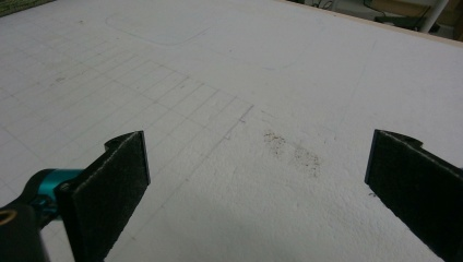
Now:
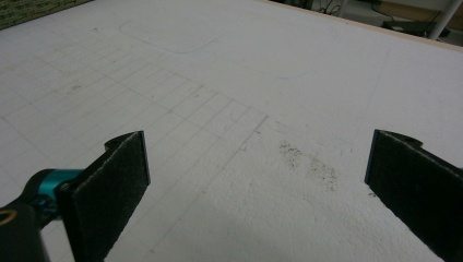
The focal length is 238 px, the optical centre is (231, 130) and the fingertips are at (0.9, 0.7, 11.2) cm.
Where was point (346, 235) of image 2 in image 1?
[327, 219]
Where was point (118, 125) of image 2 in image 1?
[102, 116]
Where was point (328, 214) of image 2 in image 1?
[310, 199]
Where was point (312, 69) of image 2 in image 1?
[299, 60]
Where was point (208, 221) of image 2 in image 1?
[190, 207]
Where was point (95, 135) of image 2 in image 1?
[78, 127]
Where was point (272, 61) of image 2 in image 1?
[259, 52]
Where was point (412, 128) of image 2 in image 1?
[396, 117]
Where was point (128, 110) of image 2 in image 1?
[112, 102]
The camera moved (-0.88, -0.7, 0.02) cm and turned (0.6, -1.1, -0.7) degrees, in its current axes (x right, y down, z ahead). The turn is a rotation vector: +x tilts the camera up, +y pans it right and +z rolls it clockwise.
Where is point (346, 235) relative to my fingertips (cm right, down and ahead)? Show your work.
Same point in image 1: (327, 219)
Lens distortion: small
Without the rotation = (327, 219) rotated by (-0.6, 1.1, 0.7) degrees = (332, 224)
Disparity in x = 332 − 346 = -14 px
Pixels from centre = 332 − 231 = 101 px
Depth = (focal length × move right − pixels from centre × move ahead) / disparity = (238 × (-0.88) − 101 × 0.02) / (-14) = (-209.44 − 2.02) / (-14) = -211.46 / (-14) = 15.1 cm
Right of the camera = (x − centre x) × depth / focal length = (346 − 231) × 15.1 / 238 = 7.3 cm
Down from the camera = (y − centre y) × depth / focal length = (235 − 130) × 15.1 / 238 = 6.7 cm
From the fingertips = (right, down, depth) − fingertips = (7.3, 6.7, 15.1) − (0.9, 0.7, 11.2) = (6.4, 6.0, 3.9) cm
Would closing now pinch that exact spot? no
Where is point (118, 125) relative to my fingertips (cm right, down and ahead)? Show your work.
Same point in image 1: (102, 116)
Lens distortion: small
Without the rotation = (102, 116) rotated by (-0.6, 1.1, 0.7) degrees = (108, 117)
Disparity in x = 108 − 118 = -10 px
Pixels from centre = 108 − 231 = -123 px
Depth = (focal length × move right − pixels from centre × move ahead) / disparity = (238 × (-0.88) − (-123) × 0.02) / (-10) = (-209.44 − (-2.46)) / (-10) = -206.98 / (-10) = 20.7 cm
Right of the camera = (x − centre x) × depth / focal length = (118 − 231) × 20.7 / 238 = -9.8 cm
Down from the camera = (y − centre y) × depth / focal length = (125 − 130) × 20.7 / 238 = -0.4 cm
From the fingertips = (right, down, depth) − fingertips = (-9.8, -0.4, 20.7) − (0.9, 0.7, 11.2) = (-10.7, -1.1, 9.5) cm
Would closing now pinch that exact spot? no
